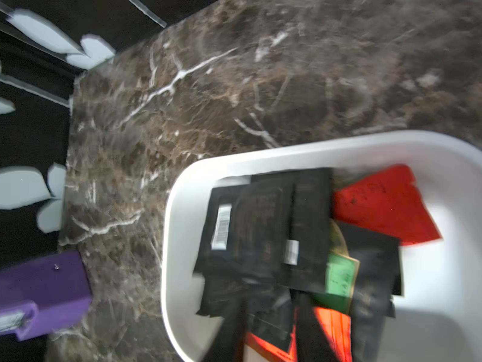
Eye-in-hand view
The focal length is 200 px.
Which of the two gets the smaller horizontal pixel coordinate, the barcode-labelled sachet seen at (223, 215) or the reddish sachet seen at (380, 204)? The barcode-labelled sachet
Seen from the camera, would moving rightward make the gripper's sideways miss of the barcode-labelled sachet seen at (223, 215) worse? Yes
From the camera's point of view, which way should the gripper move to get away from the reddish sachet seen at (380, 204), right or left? Left
